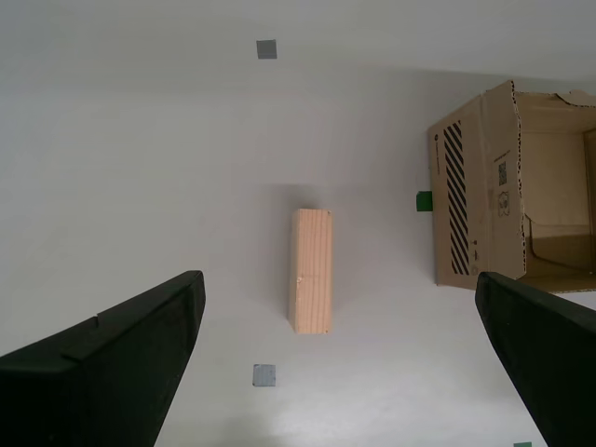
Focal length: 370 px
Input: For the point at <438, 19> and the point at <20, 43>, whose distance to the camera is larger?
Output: Looks like the point at <438, 19>.
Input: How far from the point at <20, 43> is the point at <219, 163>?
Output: Straight line: 248mm.
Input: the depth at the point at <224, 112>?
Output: It's 425mm away.
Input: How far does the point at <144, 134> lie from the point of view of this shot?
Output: About 410mm.
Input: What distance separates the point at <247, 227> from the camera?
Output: Somewhere near 421mm.
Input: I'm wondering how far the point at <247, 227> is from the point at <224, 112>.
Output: It comes to 137mm.
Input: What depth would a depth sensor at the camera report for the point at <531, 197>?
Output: Estimated at 471mm.
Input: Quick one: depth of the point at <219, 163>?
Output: Looks like 421mm.
